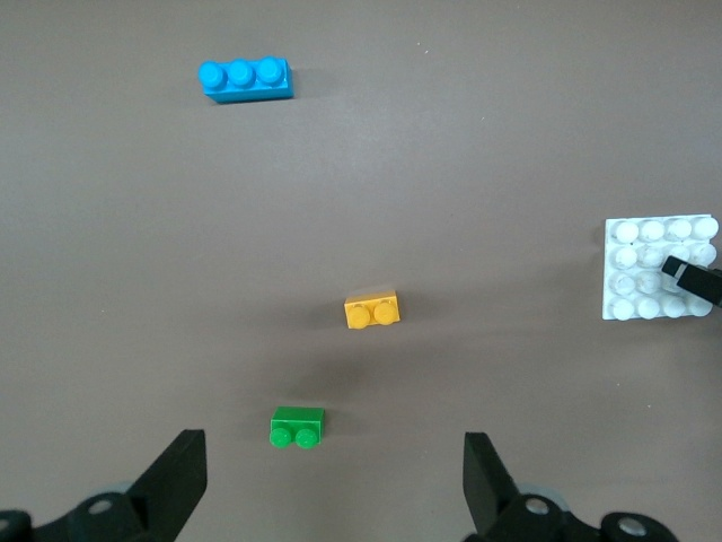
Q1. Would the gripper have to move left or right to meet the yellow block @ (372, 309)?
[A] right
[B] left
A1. A

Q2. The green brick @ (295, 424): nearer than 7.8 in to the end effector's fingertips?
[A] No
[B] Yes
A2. A

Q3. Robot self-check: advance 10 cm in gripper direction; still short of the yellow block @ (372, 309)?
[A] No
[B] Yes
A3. B

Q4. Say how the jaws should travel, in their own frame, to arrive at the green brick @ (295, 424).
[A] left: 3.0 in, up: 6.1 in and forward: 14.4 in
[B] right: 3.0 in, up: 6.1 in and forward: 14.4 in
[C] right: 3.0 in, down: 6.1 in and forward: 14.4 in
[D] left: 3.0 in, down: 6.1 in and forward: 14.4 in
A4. D

